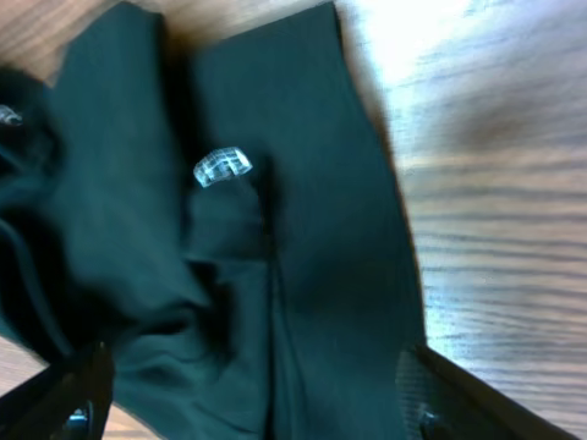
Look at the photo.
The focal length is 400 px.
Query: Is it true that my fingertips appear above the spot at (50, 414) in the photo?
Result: Yes.
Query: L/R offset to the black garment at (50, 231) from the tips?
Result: Maybe 89 mm to the left.
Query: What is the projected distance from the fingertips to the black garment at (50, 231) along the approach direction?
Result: Estimated 81 mm.
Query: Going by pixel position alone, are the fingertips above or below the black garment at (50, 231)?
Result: The fingertips appear below the black garment at (50, 231) in the picture.
